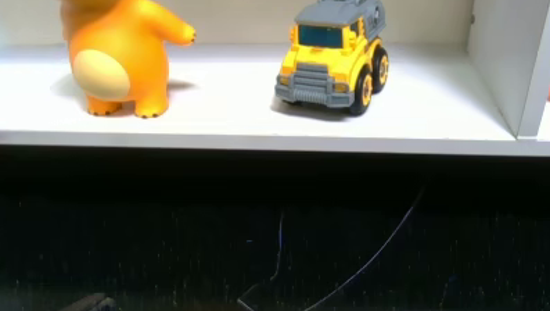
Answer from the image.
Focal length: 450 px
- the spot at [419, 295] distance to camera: 296 mm
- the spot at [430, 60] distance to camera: 409 mm
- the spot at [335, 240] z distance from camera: 351 mm
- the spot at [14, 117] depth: 358 mm
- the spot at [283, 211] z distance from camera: 390 mm
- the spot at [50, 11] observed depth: 505 mm
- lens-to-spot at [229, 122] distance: 325 mm
